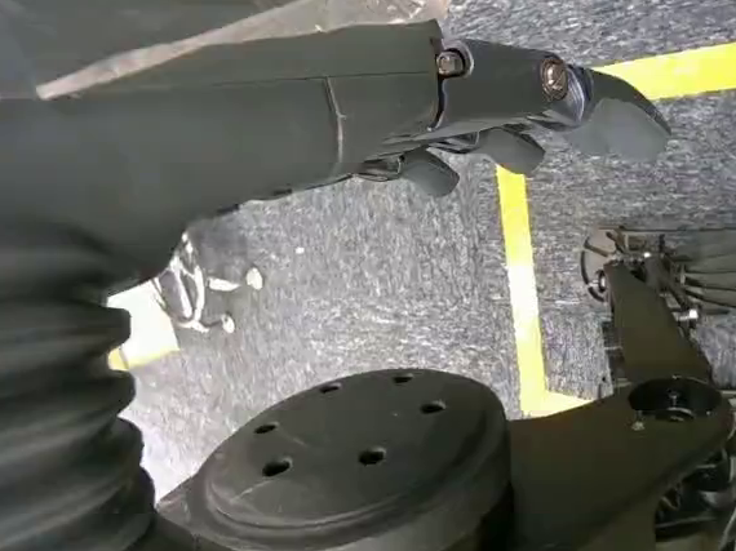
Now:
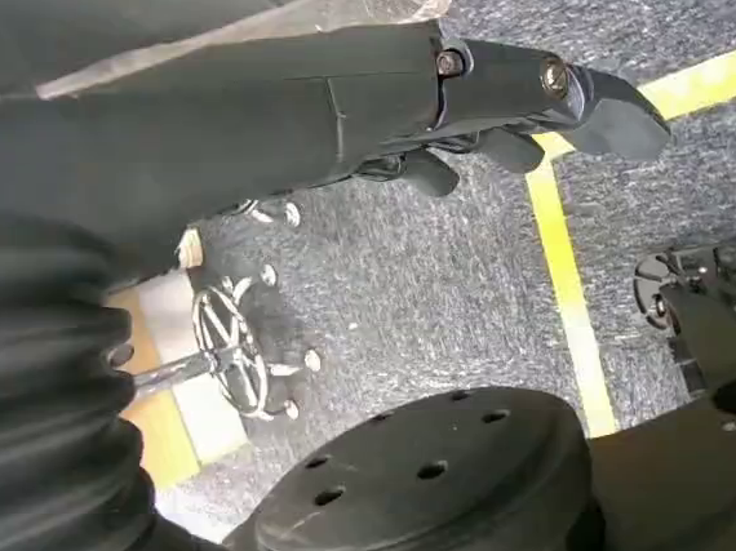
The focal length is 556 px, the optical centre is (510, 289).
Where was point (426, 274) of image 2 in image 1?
[380, 211]
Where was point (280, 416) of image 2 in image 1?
[216, 328]
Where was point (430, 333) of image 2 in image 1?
[378, 269]
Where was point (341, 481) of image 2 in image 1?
[288, 453]
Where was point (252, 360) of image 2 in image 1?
[189, 270]
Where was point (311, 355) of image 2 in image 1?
[254, 273]
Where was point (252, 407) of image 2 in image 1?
[186, 316]
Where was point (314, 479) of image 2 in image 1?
[262, 446]
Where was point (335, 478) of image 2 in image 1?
[282, 448]
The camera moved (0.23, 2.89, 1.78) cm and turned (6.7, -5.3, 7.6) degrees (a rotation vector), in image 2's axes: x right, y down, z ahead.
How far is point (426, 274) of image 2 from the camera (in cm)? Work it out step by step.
Same point in image 1: (380, 211)
Lens distortion: small
Without the rotation = (380, 211) rotated by (-6.7, 5.3, -7.6) degrees = (429, 291)
Parallax in y = 291 - 274 = 17 px
Pixels from centre = 291 - 289 = 2 px
Depth = (focal length * move down - pixels from centre * move ahead) / parallax = (556 * 2.89 - 2 * 1.78) / 17 = (1606.84 - 3.56) / 17 = 1603.28 / 17 = 94.3 cm
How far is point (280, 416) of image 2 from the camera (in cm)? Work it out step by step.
Same point in image 1: (216, 328)
Lens distortion: small
Without the rotation = (216, 328) rotated by (-6.7, 5.3, -7.6) degrees = (286, 426)
Parallax in y = 426 - 416 = 10 px
Pixels from centre = 426 - 289 = 137 px
Depth = (focal length * move down - pixels from centre * move ahead) / parallax = (556 * 2.89 - 137 * 1.78) / 10 = (1606.84 - 243.86) / 10 = 1362.98 / 10 = 136.3 cm
